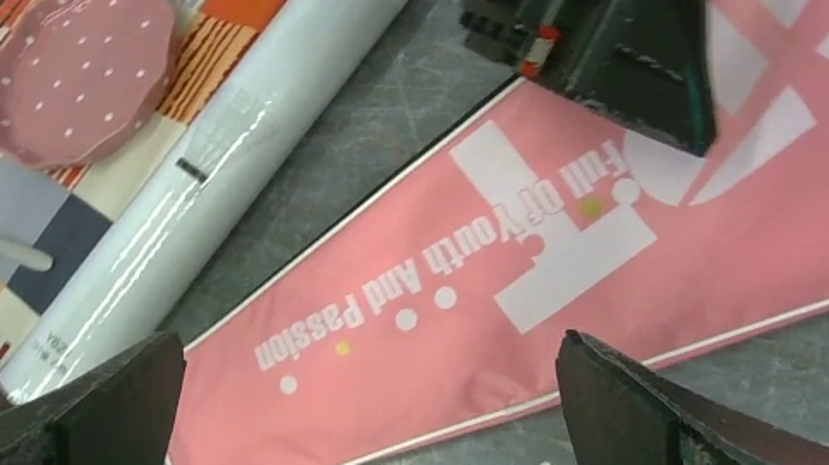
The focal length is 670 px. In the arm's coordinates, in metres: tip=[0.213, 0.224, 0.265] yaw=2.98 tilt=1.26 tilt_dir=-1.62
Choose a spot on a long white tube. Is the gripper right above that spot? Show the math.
Long white tube: pixel (306, 55)
Where the gripper would land: (527, 449)
Offset right in the picture ≈ -0.115 m
Offset up in the picture ≈ 0.254 m
Picture right, in the arm's axes = (cos(yaw), sin(yaw)) = (cos(2.98), sin(2.98)) = (-0.987, 0.161)
Picture up, in the arm's axes = (-sin(yaw), cos(yaw)) = (-0.161, -0.987)
Move = offset right * picture right + offset up * picture up = -0.115 * (-0.987, 0.161) + 0.254 * (-0.161, -0.987) = (0.073, -0.269) m
Goal = tip + move = (0.213, 0.224) + (0.073, -0.269) = (0.286, -0.045) m
Distance to move = sqrt(0.073^2 + (-0.269)^2) = 0.279 m
Lined up (within 0.02 m)? 0.279 >= 0.02, so no
